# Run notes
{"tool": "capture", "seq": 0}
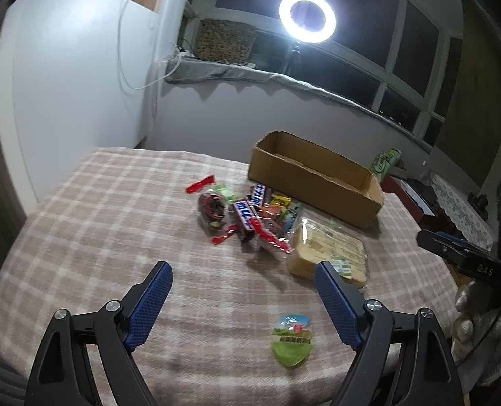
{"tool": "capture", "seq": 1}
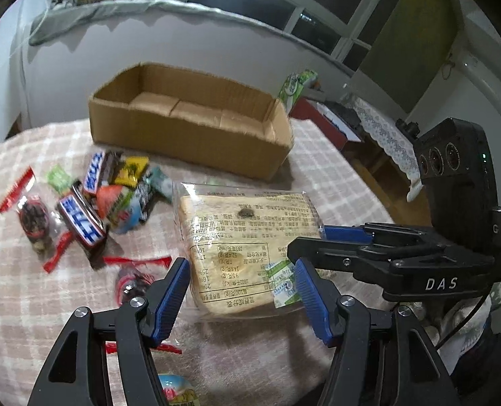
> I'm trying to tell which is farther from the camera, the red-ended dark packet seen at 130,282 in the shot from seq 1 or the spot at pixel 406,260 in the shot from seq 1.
As for the red-ended dark packet seen at 130,282 in the shot from seq 1 and the spot at pixel 406,260 in the shot from seq 1, the farther away is the red-ended dark packet seen at 130,282 in the shot from seq 1.
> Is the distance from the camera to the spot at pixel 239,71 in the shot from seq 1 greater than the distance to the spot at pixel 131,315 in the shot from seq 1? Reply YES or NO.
YES
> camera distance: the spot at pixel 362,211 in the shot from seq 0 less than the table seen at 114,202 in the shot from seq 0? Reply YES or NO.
NO
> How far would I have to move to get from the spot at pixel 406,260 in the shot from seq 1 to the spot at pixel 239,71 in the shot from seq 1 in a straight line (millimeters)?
The distance separating the spot at pixel 406,260 in the shot from seq 1 and the spot at pixel 239,71 in the shot from seq 1 is roughly 840 millimetres.
